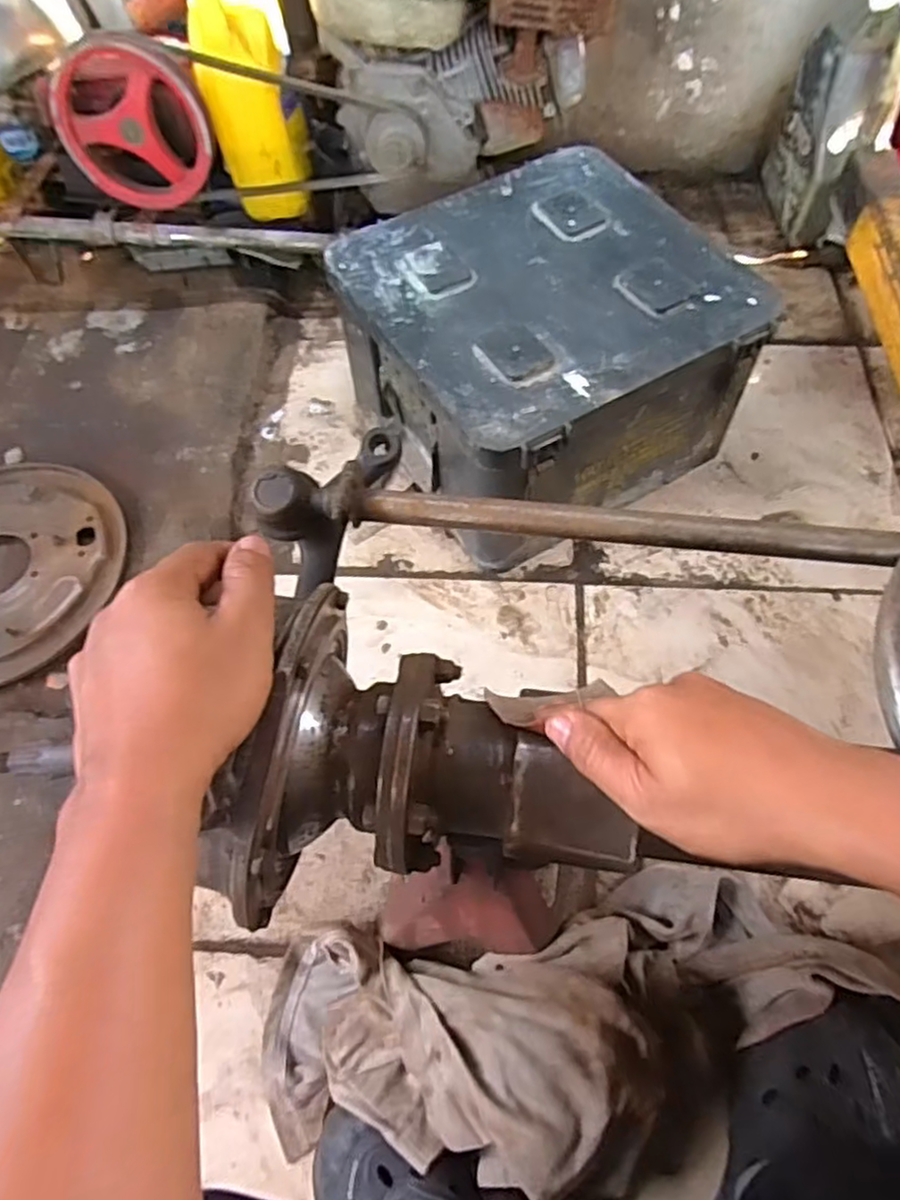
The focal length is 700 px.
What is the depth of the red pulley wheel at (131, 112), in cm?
88.3
